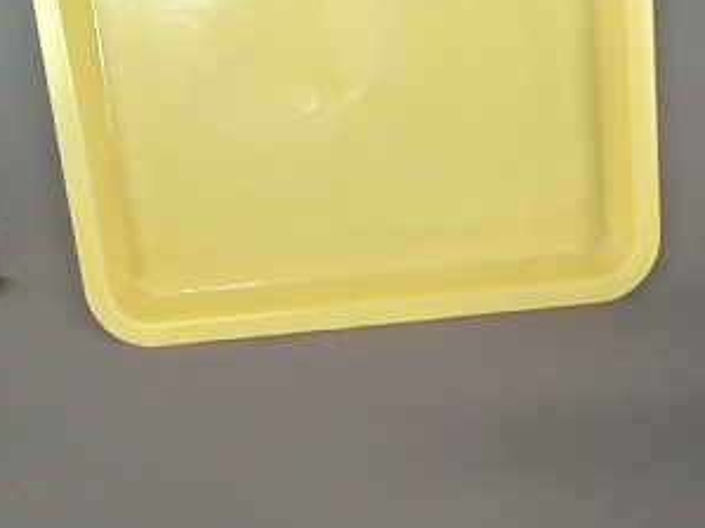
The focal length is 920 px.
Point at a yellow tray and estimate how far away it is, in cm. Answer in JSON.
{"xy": [350, 62], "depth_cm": 52.4}
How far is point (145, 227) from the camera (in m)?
0.55
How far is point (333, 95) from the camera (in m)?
0.53
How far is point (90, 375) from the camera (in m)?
0.57
